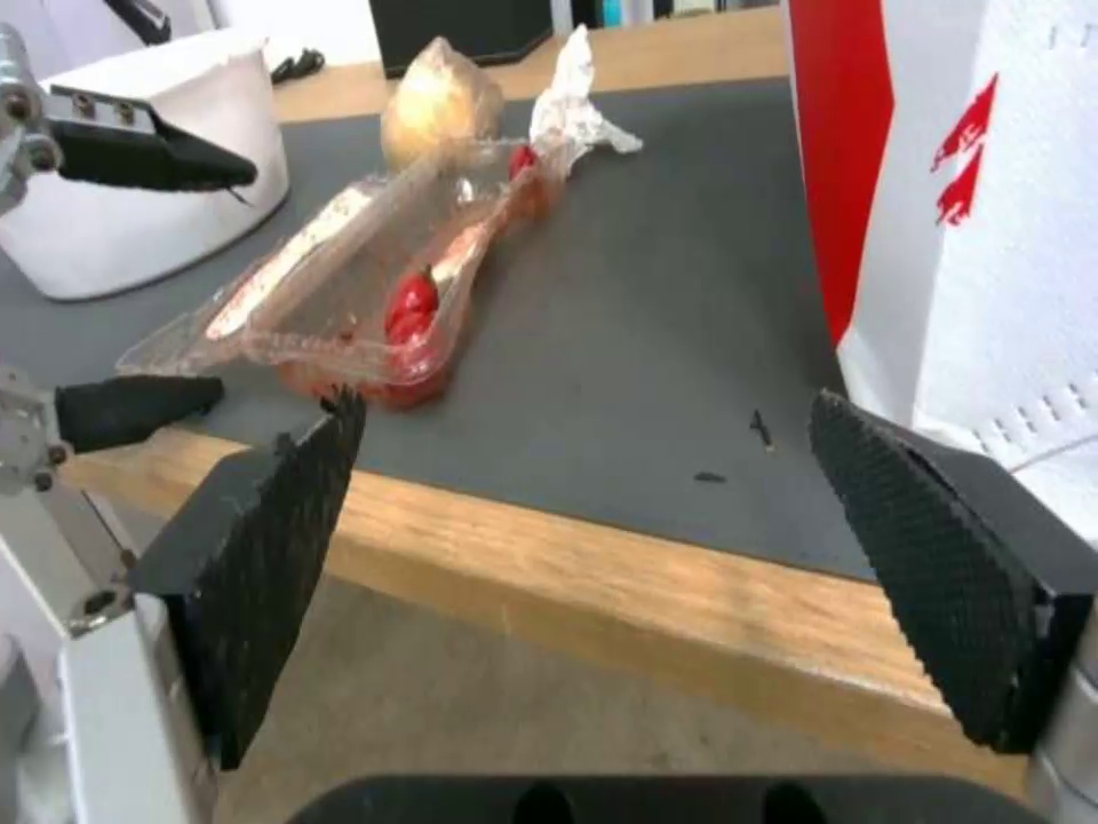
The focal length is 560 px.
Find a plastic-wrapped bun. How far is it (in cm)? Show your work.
Position in the image: (447, 98)
Opposite edges: (384, 115), (491, 79)
Size in pixels = sqrt((491 - 384)**2 + (115 - 79)**2) = 113 px
Real size ~ 8.6 cm
Distance = focal length * real size / size in pixels = 560 * 8.6 / 113 = 42.6 cm
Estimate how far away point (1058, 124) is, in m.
0.114
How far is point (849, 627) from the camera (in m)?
0.154
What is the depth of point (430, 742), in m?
0.947
